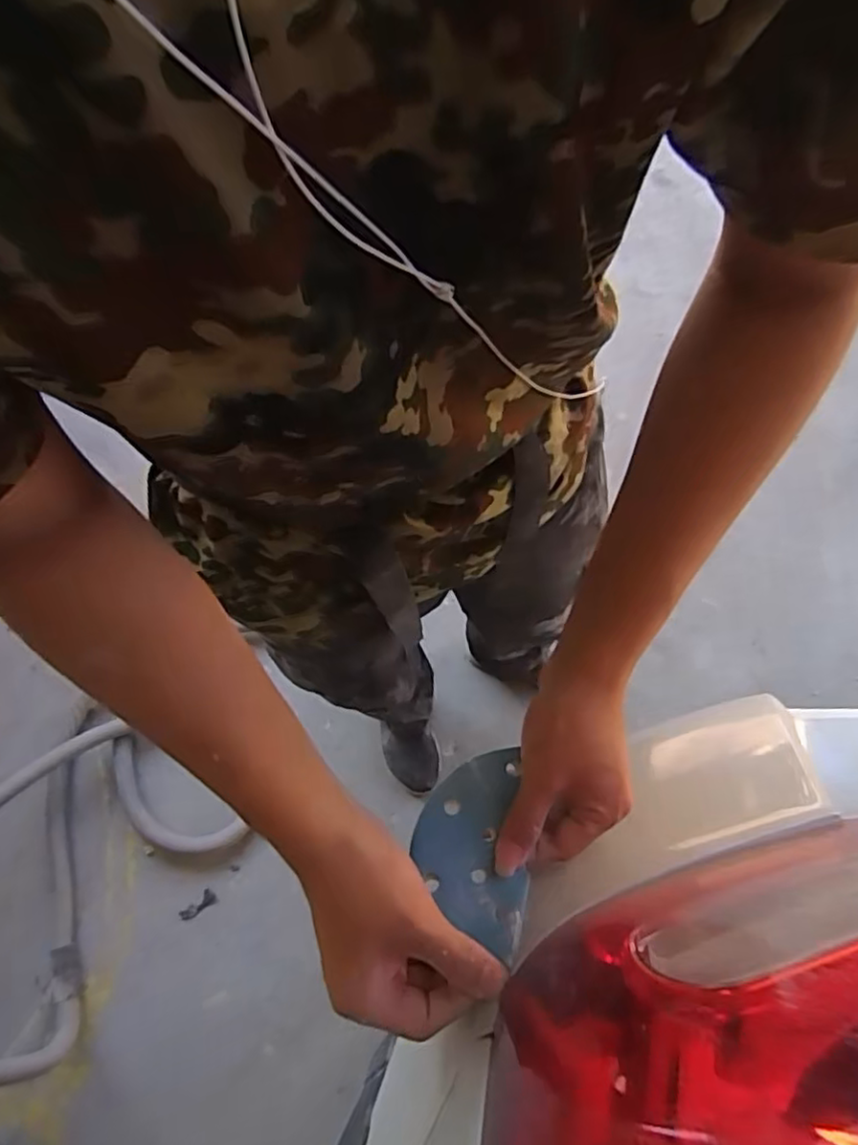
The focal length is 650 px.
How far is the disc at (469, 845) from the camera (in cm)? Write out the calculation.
Edge pixels: (492, 752), (509, 968)
Real span ≈ 13.0 cm
Span in the image = √((509 - 492)² + (968 - 752)²) = 217 px
Depth = focal length · real span / span in the image = 650 · 13.0 / 217 = 38.9 cm
